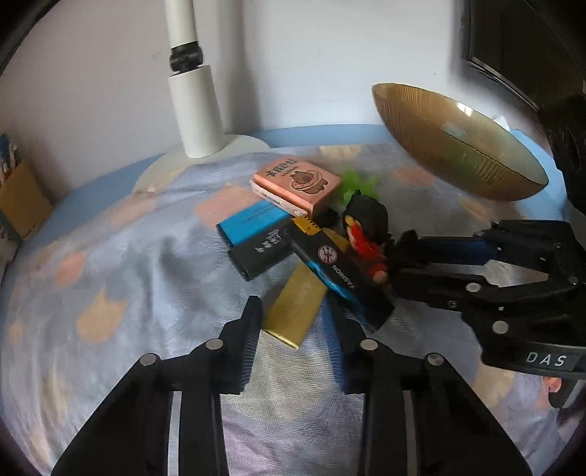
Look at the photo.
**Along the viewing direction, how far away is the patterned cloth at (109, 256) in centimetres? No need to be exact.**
15 cm

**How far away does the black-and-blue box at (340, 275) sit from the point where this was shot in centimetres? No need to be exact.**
12 cm

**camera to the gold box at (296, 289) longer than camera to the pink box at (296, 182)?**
Nope

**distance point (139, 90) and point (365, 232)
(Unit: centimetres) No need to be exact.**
34 cm

